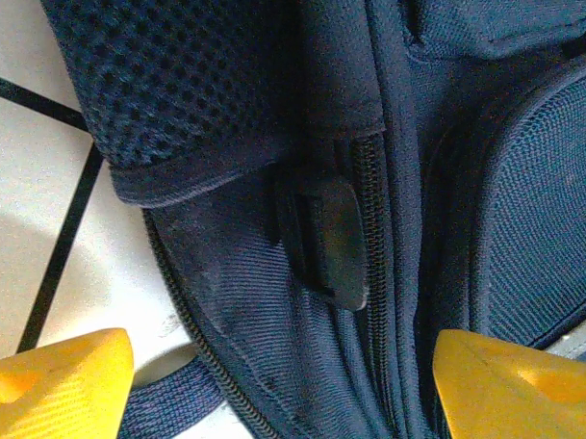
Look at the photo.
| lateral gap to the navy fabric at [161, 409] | 4 cm to the left |
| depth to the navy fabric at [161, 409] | 12 cm |
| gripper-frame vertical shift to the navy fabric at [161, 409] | 4 cm down |
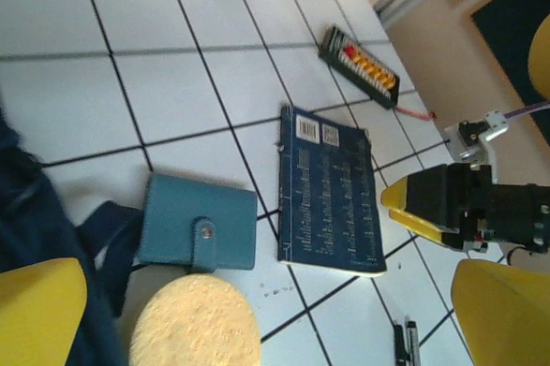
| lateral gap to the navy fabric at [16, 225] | 15 cm to the left |
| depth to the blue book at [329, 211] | 41 cm |
